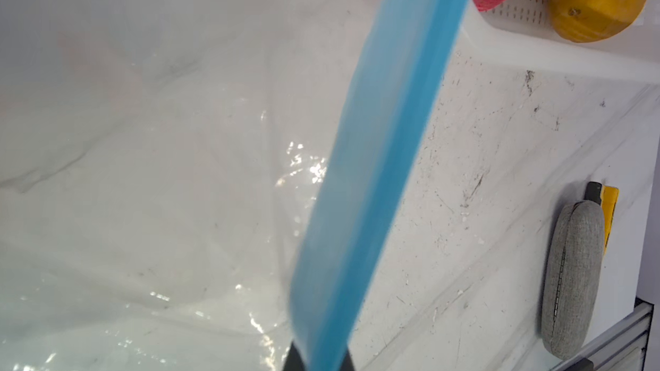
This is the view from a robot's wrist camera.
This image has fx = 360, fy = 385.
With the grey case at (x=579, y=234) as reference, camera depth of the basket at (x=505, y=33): closer.
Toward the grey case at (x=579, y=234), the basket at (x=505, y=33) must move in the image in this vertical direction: down.
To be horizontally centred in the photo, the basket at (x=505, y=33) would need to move left.
